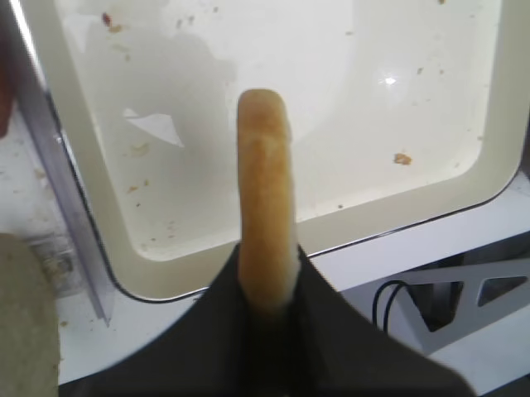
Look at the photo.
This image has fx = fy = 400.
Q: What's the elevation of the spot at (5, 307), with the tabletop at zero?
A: 2.3 inches
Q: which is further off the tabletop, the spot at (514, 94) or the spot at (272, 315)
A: the spot at (272, 315)
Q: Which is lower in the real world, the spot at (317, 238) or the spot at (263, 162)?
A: the spot at (317, 238)
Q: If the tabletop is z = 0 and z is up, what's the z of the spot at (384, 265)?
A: 0.0 inches
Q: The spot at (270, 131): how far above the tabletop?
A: 5.0 inches
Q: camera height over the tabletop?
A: 8.2 inches
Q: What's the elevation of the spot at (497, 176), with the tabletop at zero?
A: 0.7 inches
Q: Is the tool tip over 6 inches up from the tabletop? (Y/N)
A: N
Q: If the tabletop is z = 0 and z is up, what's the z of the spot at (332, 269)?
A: 0.0 inches
